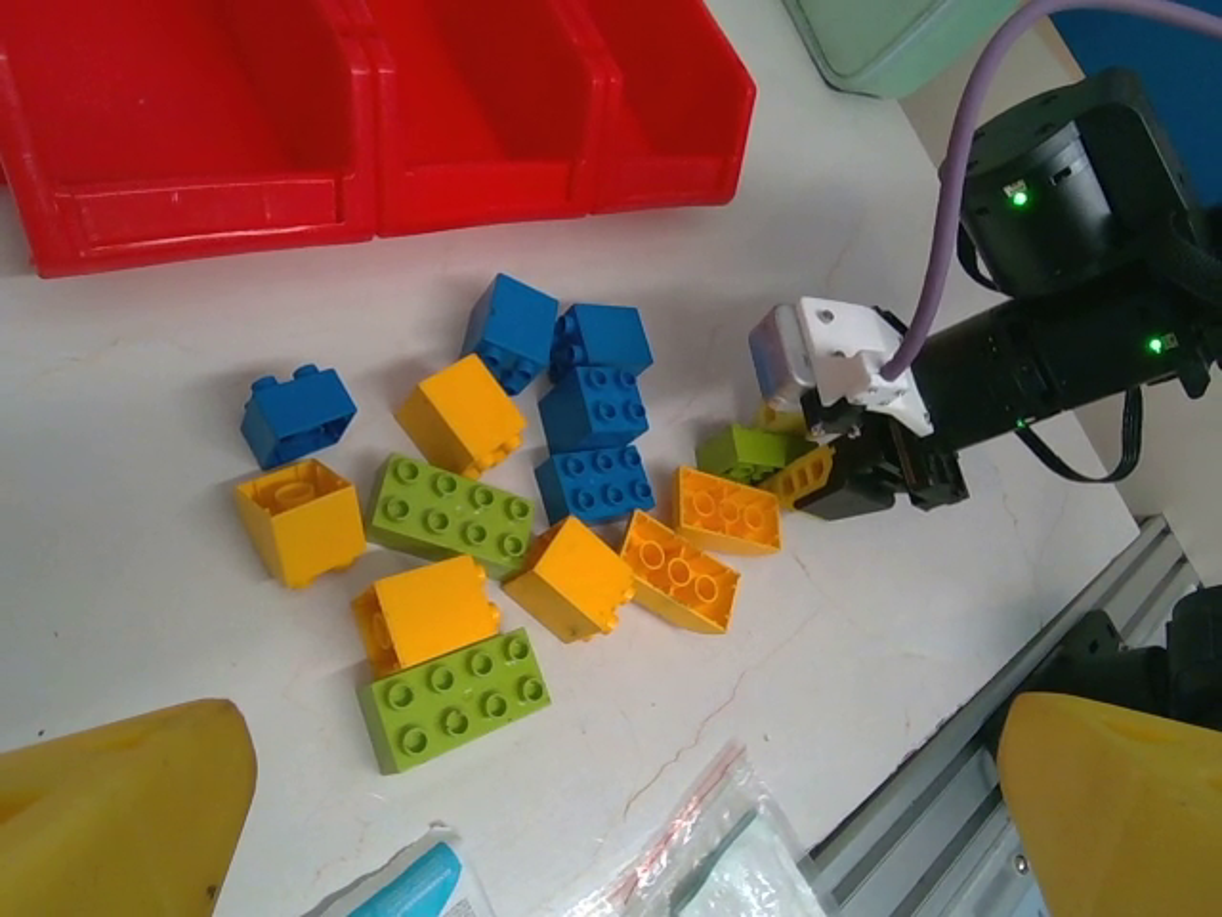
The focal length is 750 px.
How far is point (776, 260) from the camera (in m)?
0.52
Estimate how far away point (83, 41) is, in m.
0.30
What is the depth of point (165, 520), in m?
0.26
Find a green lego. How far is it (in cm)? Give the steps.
Position in the image: (455, 698)
Opposite edges: (371, 733), (539, 669)
Span in pixels = sqrt((539 - 371)**2 + (733 - 669)**2) = 180 px
True span ~ 6.4 cm
Distance = focal length * true span / span in pixels = 750 * 6.4 / 180 = 26.7 cm
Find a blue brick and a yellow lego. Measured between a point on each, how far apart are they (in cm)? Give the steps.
Blue brick: at (294, 419), depth ~ 26.3 cm
Yellow lego: at (298, 511), depth ~ 25.3 cm
Difference across the image ~ 3.2 cm
Depth difference = 26.3 - 25.3 = 1.0 cm
Distance = sqrt(difference across the image**2 + depth difference**2) = sqrt(3.2**2 + 1.0**2) = 3.4 cm
